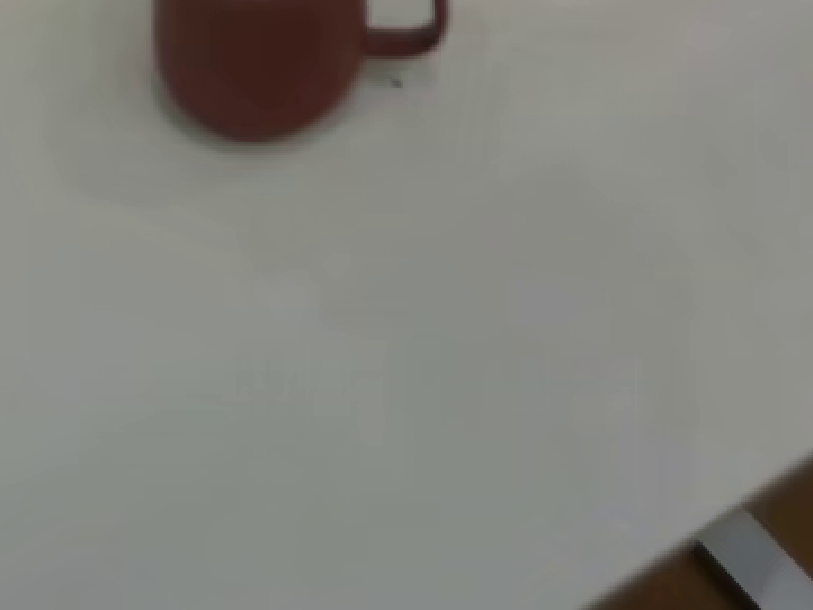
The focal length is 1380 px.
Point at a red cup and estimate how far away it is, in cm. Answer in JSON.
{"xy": [264, 37], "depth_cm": 53.4}
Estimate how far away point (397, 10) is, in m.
0.620
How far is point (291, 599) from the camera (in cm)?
50.3
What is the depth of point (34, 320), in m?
0.557
